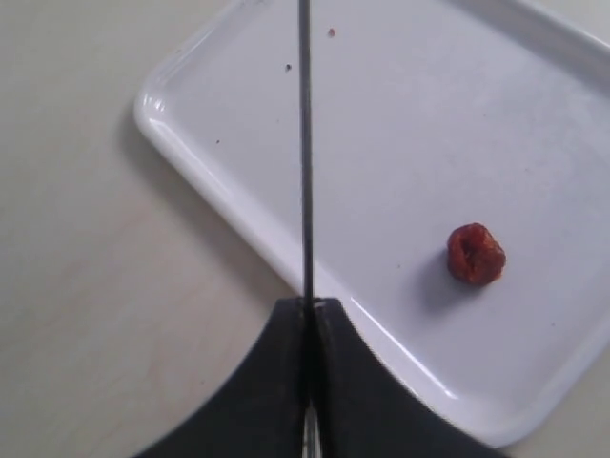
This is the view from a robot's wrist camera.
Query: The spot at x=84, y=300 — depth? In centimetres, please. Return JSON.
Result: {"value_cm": 24.4}
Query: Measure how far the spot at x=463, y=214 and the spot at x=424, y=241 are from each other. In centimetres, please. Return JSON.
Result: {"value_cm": 2.3}
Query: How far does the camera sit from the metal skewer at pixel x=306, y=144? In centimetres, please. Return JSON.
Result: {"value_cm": 25.1}
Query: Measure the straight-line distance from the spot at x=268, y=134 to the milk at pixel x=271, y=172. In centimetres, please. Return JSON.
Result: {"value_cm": null}
